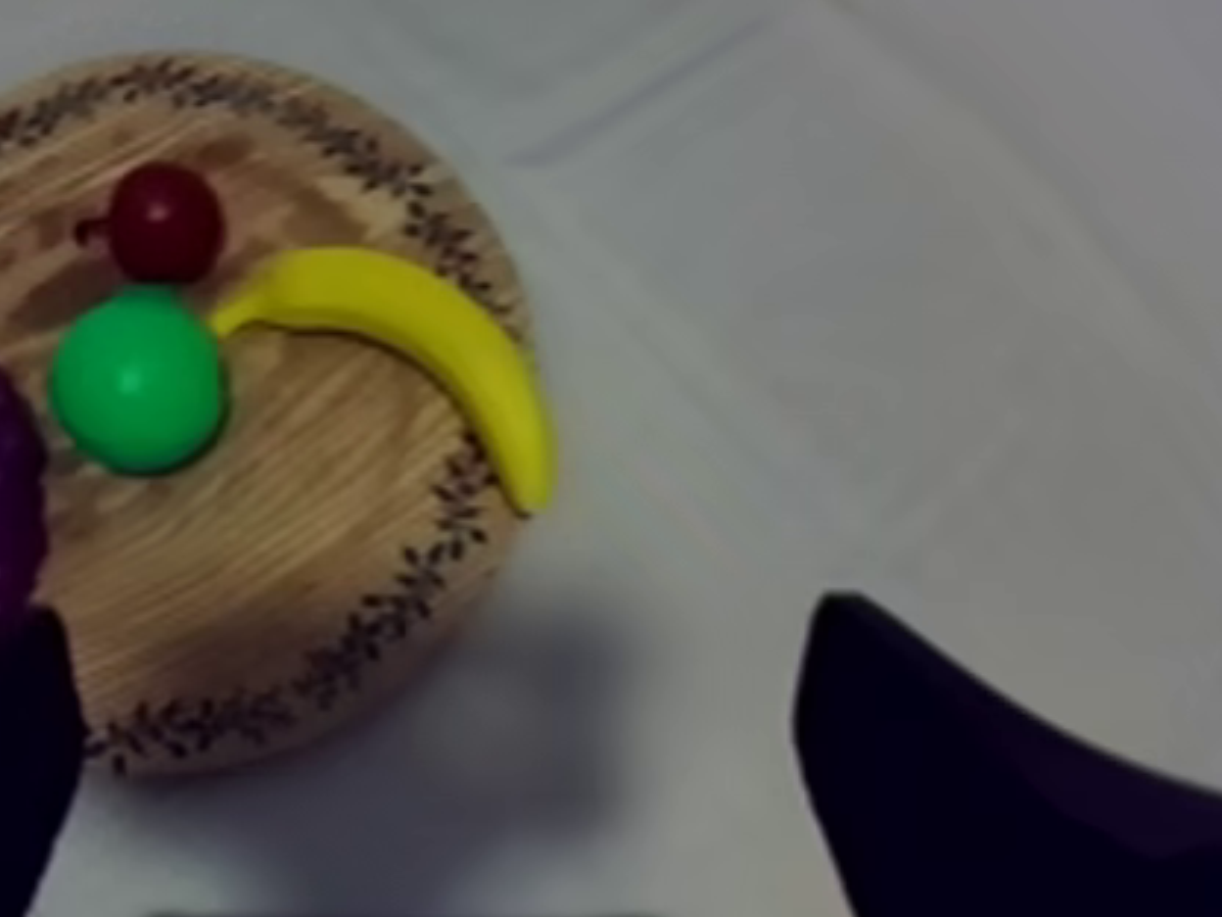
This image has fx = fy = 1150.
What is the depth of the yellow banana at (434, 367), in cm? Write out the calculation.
Physical size ≈ 13.0 cm
Edges: (262, 268), (550, 434)
Size in the image = √((550 − 262)² + (434 − 268)²) = 332 px
Depth = focal length × physical size ÷ size in the image = 1150 × 13.0 ÷ 332 = 45.0 cm
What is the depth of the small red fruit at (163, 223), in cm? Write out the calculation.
Physical size ≈ 4.9 cm
Edges: (125, 274), (199, 176)
Size in the image = √((199 − 125)² + (274 − 176)²) = 123 px
Depth = focal length × physical size ÷ size in the image = 1150 × 4.9 ÷ 123 = 45.8 cm
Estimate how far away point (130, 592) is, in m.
0.41
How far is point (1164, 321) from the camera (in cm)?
52.5
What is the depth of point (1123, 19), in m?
0.46
